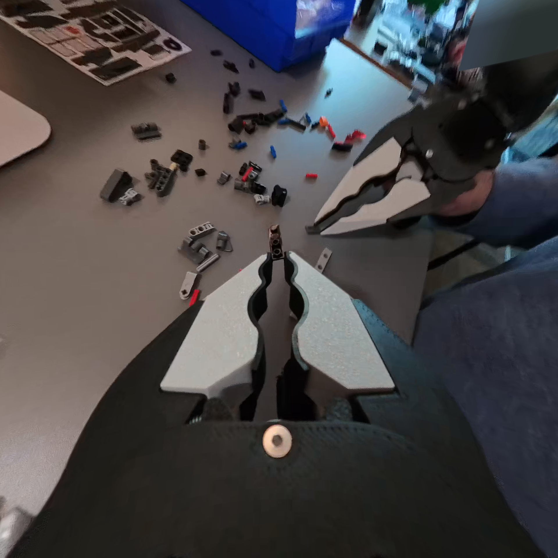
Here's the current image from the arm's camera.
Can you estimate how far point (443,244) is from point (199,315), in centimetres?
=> 221 cm
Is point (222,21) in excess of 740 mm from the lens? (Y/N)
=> N
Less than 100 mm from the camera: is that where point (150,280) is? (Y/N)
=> N
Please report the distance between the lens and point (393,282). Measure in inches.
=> 10 in
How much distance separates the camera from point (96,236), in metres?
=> 0.19 m
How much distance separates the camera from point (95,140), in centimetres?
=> 23 cm
